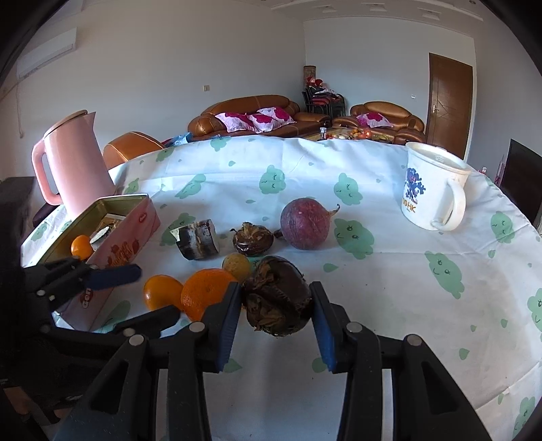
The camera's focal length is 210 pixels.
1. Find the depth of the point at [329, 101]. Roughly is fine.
Close to 315 centimeters.
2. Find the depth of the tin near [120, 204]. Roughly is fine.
Close to 27 centimeters.
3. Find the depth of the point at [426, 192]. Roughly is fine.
Close to 20 centimeters.
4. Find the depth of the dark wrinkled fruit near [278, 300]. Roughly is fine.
Close to 10 centimeters.
